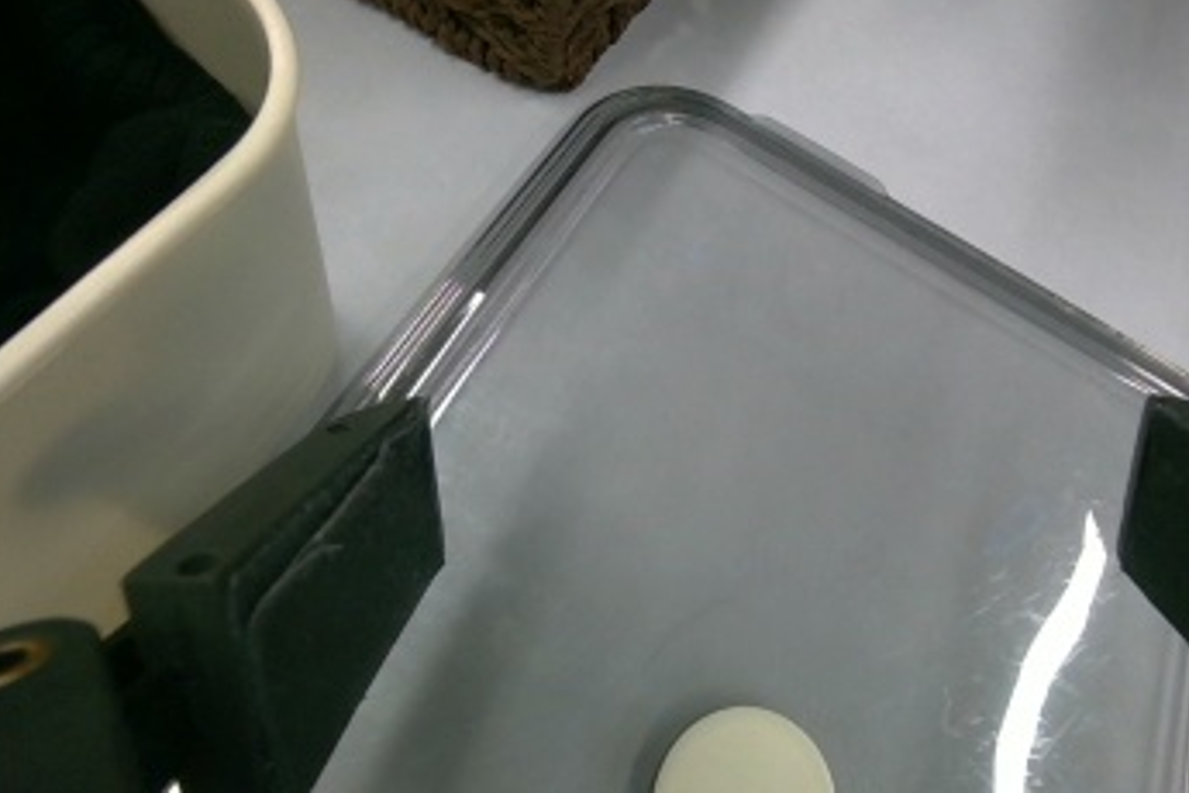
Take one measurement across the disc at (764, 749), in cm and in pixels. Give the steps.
Real size ≈ 2.9 cm
Endpoints: (670, 749), (818, 749)
Size in pixels = 818 - 670 = 148 px
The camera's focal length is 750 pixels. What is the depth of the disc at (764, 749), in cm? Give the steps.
Distance from the camera = focal length · real size / size in pixels = 750 · 2.9 / 148 = 14.7 cm
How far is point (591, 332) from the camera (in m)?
0.17
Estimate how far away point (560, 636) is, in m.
0.14
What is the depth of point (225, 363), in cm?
10.2
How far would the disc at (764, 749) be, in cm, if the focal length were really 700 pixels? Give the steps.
Distance from the camera = focal length · real size / size in pixels = 700 · 2.9 / 148 = 13.7 cm
